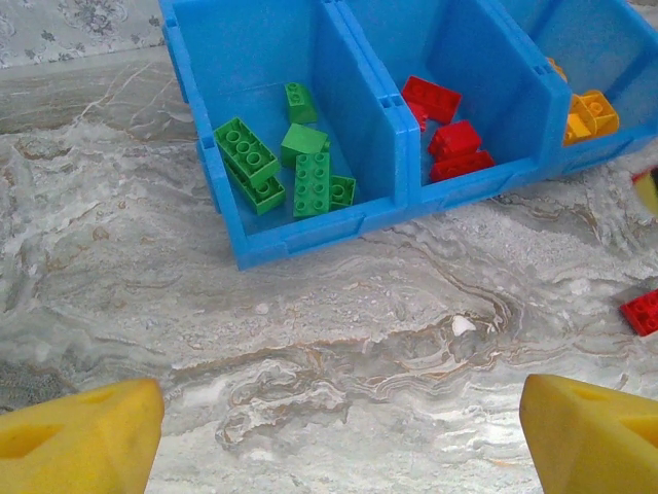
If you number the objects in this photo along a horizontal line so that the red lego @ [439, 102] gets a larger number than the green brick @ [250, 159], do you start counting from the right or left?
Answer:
left
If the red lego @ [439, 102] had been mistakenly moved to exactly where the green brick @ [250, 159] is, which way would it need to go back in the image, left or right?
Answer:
right
